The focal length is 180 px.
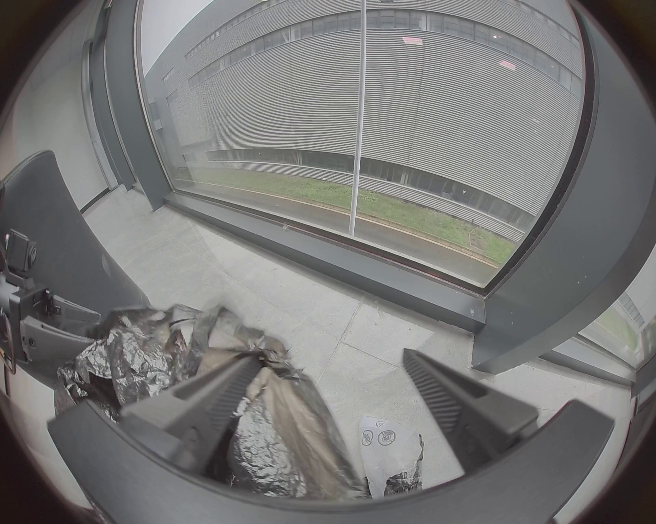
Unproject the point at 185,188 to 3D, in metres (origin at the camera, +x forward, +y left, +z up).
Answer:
(0.710, 0.723, 0.376)

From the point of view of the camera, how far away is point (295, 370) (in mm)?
273

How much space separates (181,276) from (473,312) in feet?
2.322

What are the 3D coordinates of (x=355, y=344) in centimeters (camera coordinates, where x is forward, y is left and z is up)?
(30.5, -5.1, -14.8)

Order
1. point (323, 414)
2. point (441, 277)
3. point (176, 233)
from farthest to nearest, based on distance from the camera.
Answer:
point (176, 233) > point (441, 277) > point (323, 414)

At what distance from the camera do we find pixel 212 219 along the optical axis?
0.532m

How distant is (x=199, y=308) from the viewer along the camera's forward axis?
1.131ft

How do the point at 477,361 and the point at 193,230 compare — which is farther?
the point at 193,230

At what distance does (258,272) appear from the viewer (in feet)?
1.359

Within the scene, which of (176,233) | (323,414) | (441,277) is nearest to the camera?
(323,414)

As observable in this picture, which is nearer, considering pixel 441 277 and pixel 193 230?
pixel 441 277

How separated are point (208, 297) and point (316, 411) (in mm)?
331

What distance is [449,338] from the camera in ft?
0.979

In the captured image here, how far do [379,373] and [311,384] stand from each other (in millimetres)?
116

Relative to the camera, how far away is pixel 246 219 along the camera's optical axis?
486mm

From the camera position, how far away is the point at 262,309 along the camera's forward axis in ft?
1.151

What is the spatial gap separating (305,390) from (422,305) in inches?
10.40

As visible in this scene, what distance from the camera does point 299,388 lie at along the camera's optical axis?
9.83 inches

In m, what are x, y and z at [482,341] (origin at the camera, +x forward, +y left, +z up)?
(0.252, -0.295, -0.150)

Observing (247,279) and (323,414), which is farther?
(247,279)

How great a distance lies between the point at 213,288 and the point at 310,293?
0.785ft

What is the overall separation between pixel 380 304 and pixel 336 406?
209mm

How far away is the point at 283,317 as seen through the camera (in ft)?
1.114
